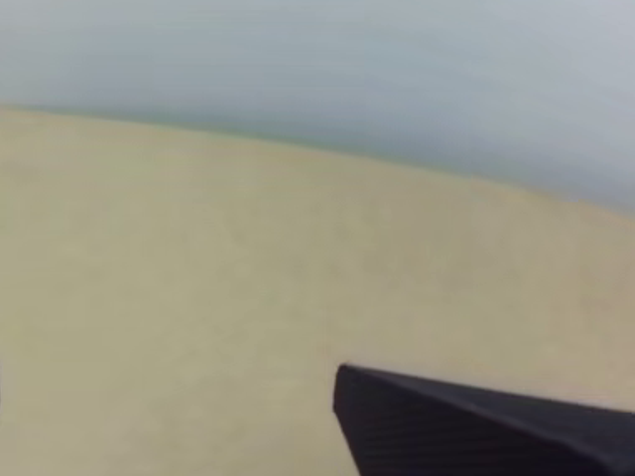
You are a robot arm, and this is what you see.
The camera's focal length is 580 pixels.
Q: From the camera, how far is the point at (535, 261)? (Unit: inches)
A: about 19.8 in
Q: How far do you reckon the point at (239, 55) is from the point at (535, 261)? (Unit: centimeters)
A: about 32.4 cm
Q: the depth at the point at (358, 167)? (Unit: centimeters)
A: about 53.8 cm
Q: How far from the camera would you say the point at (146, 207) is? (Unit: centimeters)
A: about 43.6 cm
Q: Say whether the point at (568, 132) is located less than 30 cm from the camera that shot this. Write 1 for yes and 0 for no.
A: 0
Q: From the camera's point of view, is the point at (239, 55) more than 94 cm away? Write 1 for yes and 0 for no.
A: 0
